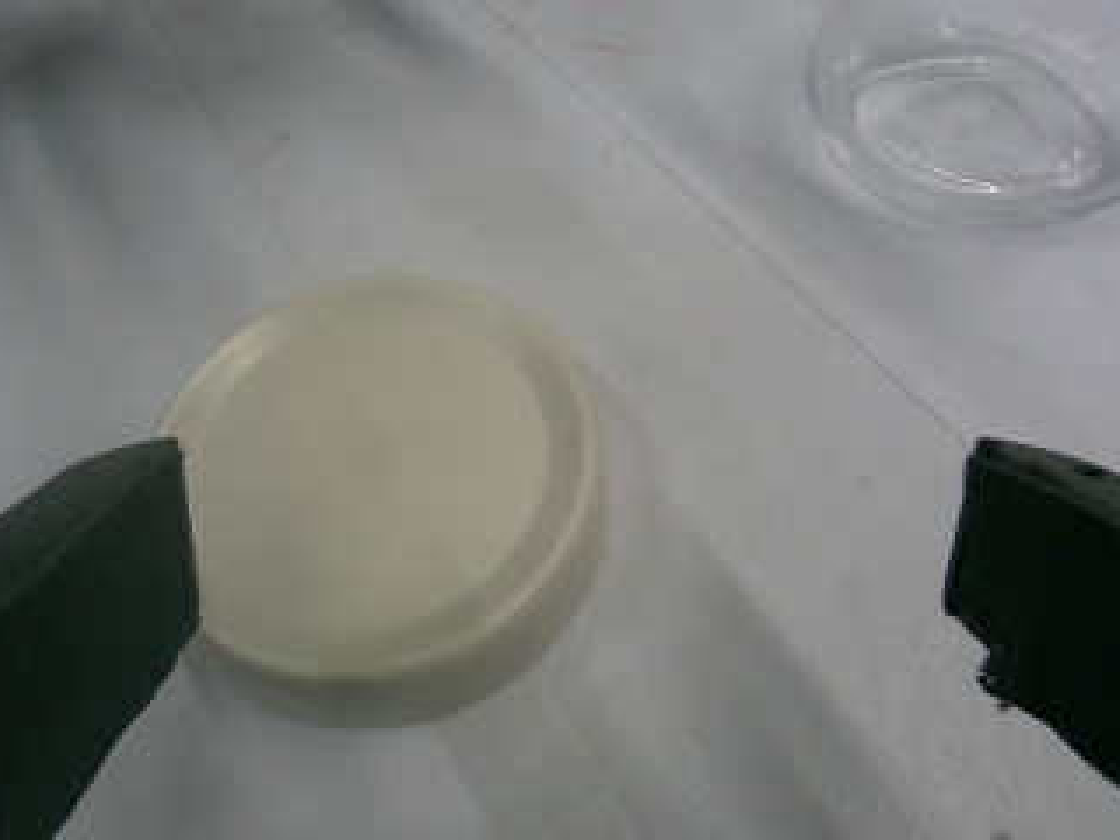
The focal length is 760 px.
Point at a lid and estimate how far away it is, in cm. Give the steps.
Position in the image: (383, 425)
Edge pixels: (354, 286), (436, 712)
Apparent size = sqrt((436 - 354)^2 + (712 - 286)^2) = 434 px
True size: about 8.2 cm
Distance from the camera = focal length * true size / apparent size = 760 * 8.2 / 434 = 14.4 cm
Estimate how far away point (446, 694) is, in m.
0.122
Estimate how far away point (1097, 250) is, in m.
0.169
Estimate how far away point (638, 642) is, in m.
0.131
